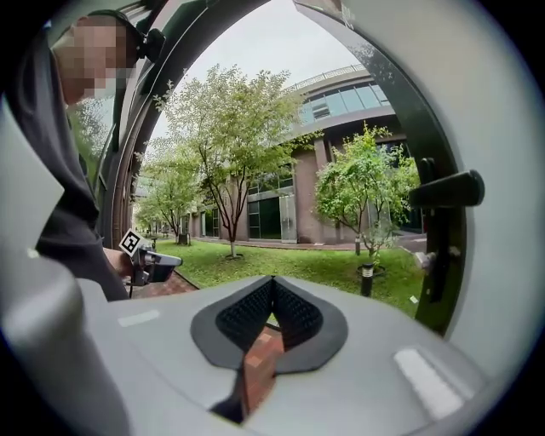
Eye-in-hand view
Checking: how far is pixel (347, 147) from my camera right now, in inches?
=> 106.4
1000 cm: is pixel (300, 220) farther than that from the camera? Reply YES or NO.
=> NO
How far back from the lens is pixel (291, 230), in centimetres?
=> 678.9
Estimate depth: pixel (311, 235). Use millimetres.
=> 6151
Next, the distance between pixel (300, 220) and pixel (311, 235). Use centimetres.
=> 93.4
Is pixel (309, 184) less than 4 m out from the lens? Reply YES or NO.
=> NO
